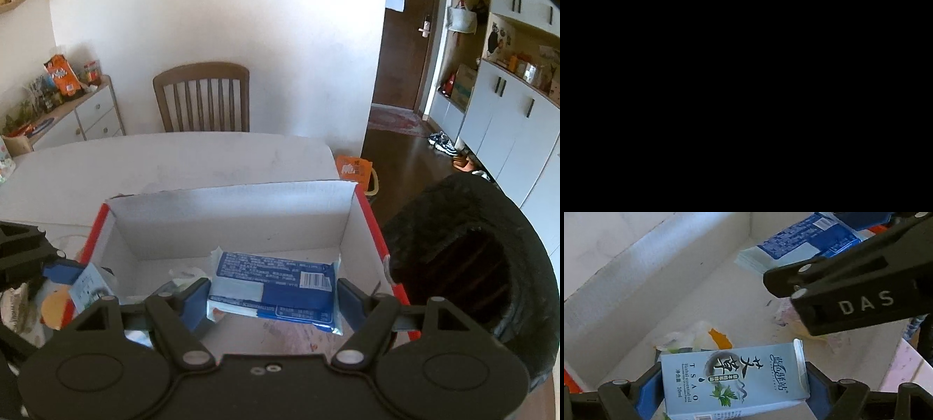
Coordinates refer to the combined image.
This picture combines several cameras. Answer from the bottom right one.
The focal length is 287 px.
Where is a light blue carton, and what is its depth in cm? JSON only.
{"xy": [733, 383], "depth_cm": 11.4}
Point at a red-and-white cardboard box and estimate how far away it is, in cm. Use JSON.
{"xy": [644, 258], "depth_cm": 23.9}
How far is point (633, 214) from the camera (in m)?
0.418
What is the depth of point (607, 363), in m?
0.252
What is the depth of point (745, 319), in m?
0.292
